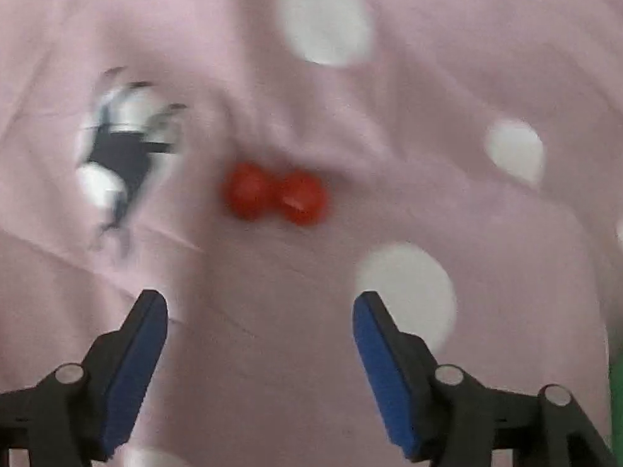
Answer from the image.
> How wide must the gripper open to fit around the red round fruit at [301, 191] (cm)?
2.7
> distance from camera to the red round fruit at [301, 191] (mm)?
211
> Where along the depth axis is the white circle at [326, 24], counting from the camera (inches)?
8.7
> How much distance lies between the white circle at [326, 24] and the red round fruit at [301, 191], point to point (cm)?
10.7
